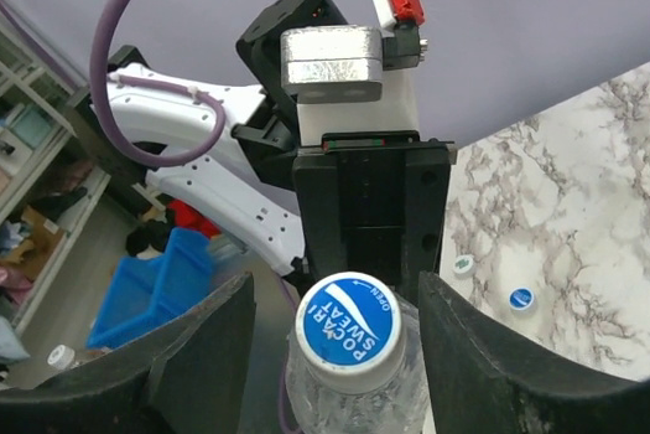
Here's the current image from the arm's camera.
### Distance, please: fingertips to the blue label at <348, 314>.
0.019 m

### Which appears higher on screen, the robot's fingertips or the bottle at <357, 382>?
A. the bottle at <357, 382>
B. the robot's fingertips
B

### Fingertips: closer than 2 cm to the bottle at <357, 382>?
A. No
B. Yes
A

